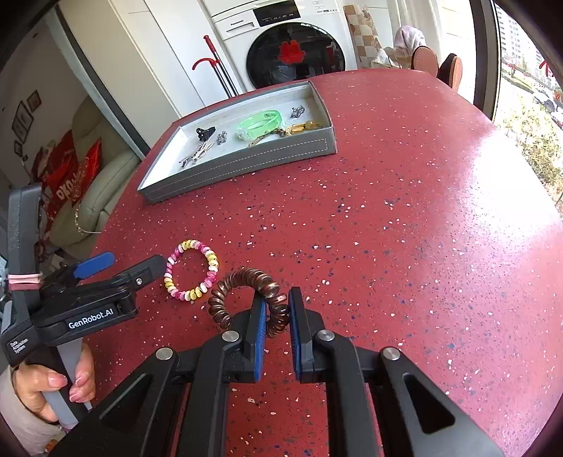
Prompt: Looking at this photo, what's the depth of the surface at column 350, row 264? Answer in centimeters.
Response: 16.1

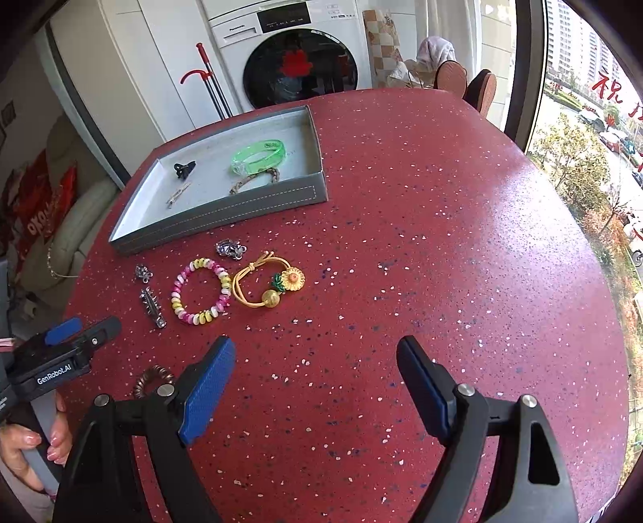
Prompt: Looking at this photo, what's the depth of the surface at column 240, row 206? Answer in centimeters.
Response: 23.3

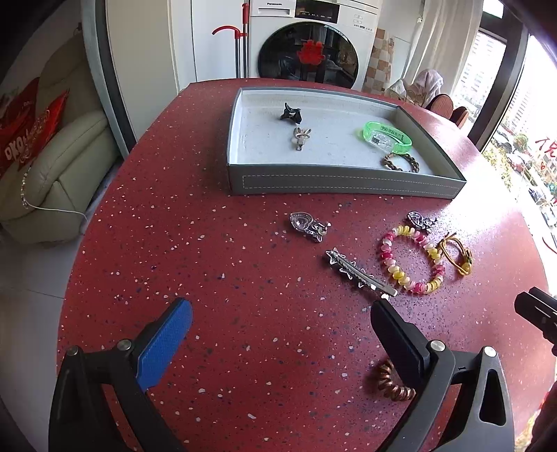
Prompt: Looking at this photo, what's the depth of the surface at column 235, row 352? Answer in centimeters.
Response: 12.5

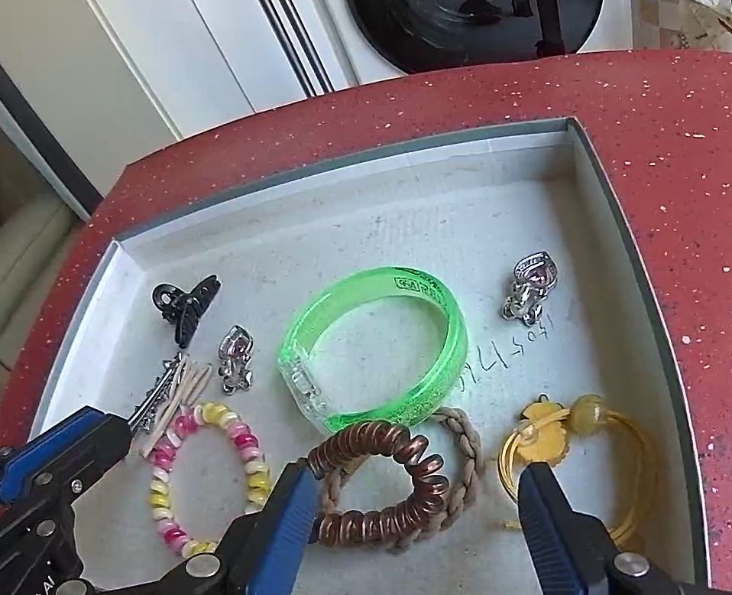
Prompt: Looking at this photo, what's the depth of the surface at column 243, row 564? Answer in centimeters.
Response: 7.5

